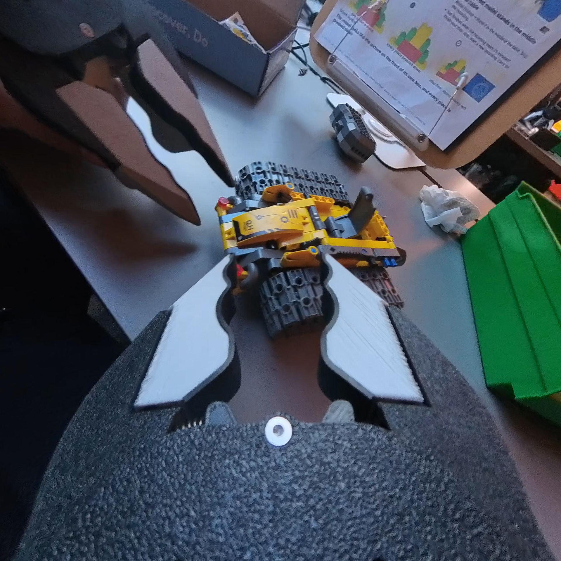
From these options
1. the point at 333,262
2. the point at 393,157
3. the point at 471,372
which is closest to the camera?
the point at 333,262

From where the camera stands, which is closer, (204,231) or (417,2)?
(204,231)

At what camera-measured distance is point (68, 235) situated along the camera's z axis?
6.58 inches

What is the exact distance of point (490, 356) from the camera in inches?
10.14

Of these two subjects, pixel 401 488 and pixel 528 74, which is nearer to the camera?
pixel 401 488

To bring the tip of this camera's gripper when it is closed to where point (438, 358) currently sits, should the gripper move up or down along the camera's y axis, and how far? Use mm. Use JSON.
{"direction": "down", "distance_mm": 38}

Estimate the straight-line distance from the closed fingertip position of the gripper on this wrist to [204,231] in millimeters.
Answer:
96

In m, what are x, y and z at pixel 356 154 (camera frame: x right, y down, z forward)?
(0.121, -0.200, 0.373)

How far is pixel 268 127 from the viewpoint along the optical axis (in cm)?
34.3

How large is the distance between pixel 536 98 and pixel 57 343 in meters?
0.617

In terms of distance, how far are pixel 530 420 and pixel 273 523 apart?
35.5cm

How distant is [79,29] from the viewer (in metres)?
0.124

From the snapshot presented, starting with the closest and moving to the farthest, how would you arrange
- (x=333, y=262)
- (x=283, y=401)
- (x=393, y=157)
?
(x=333, y=262) < (x=283, y=401) < (x=393, y=157)

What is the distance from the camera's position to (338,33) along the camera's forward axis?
373mm

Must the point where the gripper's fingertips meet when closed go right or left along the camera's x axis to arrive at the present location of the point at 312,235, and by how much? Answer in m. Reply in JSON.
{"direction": "right", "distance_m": 0.025}

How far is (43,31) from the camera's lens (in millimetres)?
115

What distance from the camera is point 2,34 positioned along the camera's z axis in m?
0.106

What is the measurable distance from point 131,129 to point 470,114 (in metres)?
0.437

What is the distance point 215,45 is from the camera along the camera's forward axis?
0.324 metres

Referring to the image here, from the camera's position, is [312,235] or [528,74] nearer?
[312,235]

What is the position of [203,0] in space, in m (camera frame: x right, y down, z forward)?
(-0.147, -0.533, 0.449)

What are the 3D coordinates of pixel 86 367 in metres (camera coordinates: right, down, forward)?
(-0.164, 0.073, 0.198)

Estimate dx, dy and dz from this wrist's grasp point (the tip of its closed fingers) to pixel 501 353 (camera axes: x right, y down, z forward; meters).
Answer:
(0.233, 0.091, 0.095)

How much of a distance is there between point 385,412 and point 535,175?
200.2 centimetres

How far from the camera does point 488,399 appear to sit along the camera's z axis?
0.241 metres

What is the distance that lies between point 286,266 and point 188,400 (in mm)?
119

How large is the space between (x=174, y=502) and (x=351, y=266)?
0.563 ft
